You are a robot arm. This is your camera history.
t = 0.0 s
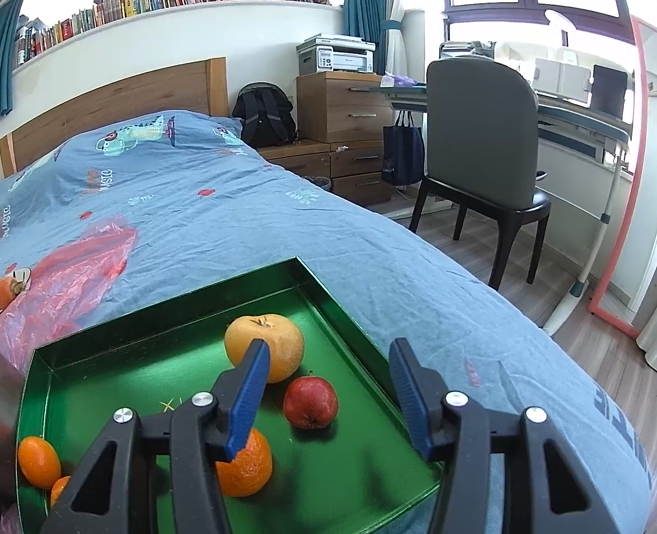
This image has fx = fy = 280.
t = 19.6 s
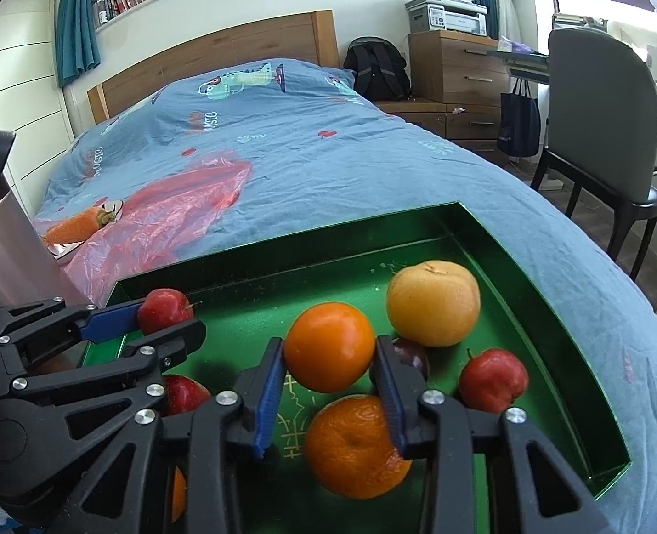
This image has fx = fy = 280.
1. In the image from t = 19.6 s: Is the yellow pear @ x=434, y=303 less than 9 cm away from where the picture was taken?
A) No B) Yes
A) No
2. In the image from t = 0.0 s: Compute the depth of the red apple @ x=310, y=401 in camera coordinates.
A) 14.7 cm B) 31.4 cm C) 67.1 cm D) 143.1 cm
A) 14.7 cm
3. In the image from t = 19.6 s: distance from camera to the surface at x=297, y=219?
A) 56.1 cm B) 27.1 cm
B) 27.1 cm
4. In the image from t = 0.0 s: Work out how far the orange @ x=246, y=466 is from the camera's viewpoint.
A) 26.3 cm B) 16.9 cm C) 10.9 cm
C) 10.9 cm
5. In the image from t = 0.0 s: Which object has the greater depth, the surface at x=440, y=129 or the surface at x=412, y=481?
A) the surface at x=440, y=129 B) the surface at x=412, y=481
A) the surface at x=440, y=129
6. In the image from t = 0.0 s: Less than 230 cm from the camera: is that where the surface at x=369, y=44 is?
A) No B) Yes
B) Yes
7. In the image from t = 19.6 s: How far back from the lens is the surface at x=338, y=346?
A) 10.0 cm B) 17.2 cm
A) 10.0 cm
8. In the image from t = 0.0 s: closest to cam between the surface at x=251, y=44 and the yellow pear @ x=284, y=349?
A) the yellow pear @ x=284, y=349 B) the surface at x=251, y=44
A) the yellow pear @ x=284, y=349
